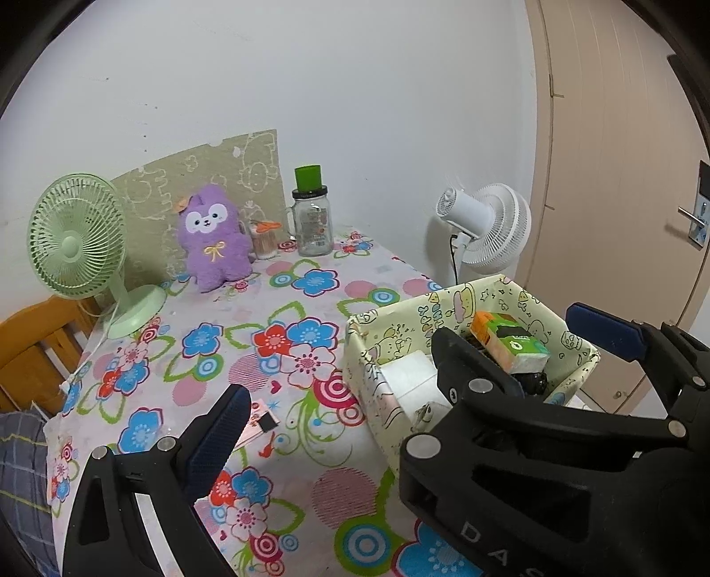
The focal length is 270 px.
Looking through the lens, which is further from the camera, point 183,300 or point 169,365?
point 183,300

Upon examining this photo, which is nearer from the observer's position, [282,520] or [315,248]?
[282,520]

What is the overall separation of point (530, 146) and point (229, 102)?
3.746ft

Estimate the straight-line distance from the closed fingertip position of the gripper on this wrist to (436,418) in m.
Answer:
0.093

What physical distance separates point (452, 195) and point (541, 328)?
54.2 cm

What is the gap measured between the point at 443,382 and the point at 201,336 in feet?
1.292

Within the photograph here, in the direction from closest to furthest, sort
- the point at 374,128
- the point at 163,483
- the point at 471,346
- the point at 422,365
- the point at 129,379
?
the point at 163,483 → the point at 471,346 → the point at 422,365 → the point at 129,379 → the point at 374,128

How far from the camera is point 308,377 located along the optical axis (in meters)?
0.308

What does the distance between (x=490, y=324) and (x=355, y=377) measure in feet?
0.429

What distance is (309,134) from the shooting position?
1.766 ft

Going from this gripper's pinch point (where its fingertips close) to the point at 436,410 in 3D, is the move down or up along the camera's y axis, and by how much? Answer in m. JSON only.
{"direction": "down", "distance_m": 0.041}

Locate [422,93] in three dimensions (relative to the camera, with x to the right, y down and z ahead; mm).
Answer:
(184, -615, 580)

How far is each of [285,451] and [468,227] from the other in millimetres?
704

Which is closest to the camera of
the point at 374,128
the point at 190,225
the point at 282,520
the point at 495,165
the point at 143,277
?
the point at 282,520

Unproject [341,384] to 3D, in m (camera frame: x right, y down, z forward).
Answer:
(-0.018, 0.083, 0.297)

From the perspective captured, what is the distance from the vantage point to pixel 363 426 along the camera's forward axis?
0.254 m

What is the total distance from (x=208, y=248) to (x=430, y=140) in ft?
2.195

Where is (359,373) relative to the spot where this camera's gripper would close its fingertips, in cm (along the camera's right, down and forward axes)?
(0.2, 1.5, 8.3)

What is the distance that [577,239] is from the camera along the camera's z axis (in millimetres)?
811

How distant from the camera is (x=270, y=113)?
18.48 inches

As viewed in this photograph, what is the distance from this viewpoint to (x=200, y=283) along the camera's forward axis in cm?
46.7

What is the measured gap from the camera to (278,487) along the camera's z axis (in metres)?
0.202

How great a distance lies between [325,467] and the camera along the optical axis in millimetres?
219

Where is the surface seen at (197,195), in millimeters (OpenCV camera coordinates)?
(-345, -247, 475)

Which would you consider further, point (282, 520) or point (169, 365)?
point (169, 365)

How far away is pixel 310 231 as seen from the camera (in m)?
0.526

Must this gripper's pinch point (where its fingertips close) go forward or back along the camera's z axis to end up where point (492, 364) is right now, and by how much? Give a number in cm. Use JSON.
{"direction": "back", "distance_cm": 5.1}
